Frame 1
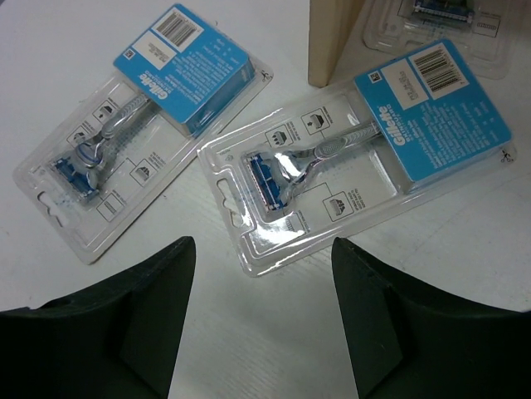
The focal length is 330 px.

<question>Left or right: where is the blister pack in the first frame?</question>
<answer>right</answer>
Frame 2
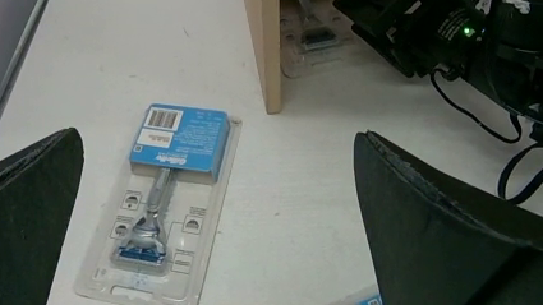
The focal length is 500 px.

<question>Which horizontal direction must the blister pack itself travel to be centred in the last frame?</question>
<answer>right</answer>
